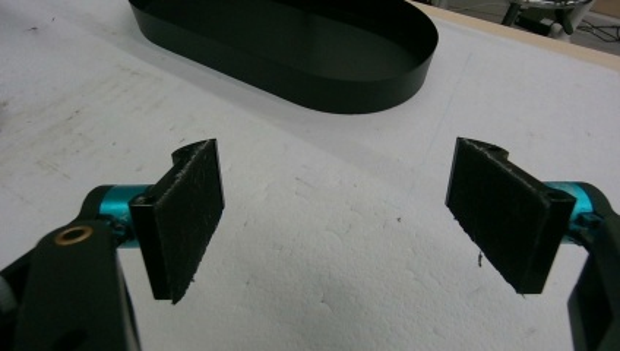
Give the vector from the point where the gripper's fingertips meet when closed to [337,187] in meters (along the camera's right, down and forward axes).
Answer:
(0.008, 0.001, 0.081)

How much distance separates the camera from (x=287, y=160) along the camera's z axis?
0.206m

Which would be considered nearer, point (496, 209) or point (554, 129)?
point (496, 209)

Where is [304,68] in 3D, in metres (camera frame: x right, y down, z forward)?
(-0.004, -0.092, 0.272)

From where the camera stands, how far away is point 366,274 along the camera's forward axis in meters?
0.160

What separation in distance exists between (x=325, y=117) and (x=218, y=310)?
14.6 cm

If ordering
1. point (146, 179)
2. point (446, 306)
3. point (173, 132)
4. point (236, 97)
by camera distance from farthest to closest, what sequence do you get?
1. point (236, 97)
2. point (173, 132)
3. point (146, 179)
4. point (446, 306)

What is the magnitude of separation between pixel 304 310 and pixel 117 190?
10.0 centimetres

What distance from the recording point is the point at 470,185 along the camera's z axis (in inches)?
3.92

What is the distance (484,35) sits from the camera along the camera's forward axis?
0.319 meters

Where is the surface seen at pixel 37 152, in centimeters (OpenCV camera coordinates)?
(-17.5, -1.4, 20.3)

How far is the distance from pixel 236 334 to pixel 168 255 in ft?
0.276

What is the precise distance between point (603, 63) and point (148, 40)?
1.385 feet

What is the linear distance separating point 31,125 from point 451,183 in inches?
10.52

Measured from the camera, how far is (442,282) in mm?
159

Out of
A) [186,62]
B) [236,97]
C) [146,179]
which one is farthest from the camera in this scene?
[186,62]

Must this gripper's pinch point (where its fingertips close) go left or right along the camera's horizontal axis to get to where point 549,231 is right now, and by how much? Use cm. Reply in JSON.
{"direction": "right", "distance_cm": 4.7}

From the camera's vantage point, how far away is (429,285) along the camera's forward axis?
0.157 metres

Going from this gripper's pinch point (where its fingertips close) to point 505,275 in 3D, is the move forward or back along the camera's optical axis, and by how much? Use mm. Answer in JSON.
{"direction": "back", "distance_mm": 27}

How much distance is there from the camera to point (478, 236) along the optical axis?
9.6 centimetres

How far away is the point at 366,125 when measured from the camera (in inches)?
9.01

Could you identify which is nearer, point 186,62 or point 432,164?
point 432,164

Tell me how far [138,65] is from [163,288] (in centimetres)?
25.1

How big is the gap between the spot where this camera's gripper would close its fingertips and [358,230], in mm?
70

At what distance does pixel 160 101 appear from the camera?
238 mm

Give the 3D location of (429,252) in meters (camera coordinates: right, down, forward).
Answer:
(0.064, 0.041, 0.169)

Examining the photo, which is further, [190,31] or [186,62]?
[186,62]
